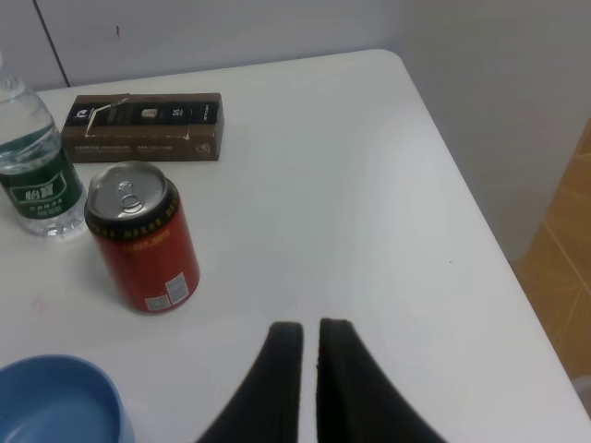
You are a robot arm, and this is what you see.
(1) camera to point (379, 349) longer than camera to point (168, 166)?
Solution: nope
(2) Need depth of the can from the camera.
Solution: 375 millimeters
